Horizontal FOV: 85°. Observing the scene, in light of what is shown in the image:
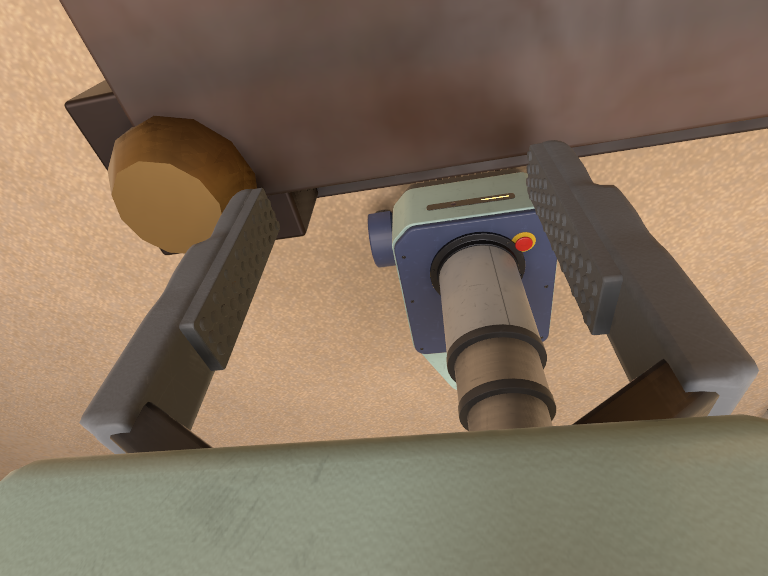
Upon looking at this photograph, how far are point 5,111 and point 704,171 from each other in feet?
5.236

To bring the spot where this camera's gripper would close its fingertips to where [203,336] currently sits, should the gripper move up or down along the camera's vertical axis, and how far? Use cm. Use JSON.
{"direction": "down", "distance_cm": 4.2}

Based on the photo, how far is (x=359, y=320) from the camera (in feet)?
4.404

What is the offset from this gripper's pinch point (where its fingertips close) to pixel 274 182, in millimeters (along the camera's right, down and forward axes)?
(-43, -7, 20)

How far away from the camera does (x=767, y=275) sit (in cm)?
116.6

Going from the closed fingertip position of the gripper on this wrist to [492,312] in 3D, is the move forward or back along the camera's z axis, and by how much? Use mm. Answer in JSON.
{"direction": "forward", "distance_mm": 546}

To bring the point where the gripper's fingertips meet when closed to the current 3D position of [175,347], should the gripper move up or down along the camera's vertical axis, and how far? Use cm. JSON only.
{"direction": "down", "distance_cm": 4.3}

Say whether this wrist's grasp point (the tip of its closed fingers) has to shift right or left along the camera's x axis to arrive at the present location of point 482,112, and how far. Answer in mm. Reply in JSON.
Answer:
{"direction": "right", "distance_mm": 28}

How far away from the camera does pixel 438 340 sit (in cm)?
103.4

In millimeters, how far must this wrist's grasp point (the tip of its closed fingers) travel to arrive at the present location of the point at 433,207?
739

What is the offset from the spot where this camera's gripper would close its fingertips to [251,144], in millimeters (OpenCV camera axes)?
(-48, -18, 11)

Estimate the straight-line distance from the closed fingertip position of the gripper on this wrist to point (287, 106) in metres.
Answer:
0.043

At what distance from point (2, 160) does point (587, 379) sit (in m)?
1.850

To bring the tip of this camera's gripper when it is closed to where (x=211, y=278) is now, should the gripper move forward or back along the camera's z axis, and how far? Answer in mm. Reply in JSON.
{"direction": "back", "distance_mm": 32}

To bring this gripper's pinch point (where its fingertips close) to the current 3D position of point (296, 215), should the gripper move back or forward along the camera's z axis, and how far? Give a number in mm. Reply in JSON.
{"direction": "forward", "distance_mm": 35}

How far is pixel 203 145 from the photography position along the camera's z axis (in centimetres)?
13.3

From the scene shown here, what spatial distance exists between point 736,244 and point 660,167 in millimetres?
360

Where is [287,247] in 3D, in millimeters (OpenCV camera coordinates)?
(-268, -112, 1156)

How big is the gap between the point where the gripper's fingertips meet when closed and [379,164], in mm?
19

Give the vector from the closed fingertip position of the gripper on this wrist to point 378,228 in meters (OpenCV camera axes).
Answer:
(-0.016, -0.107, 0.835)
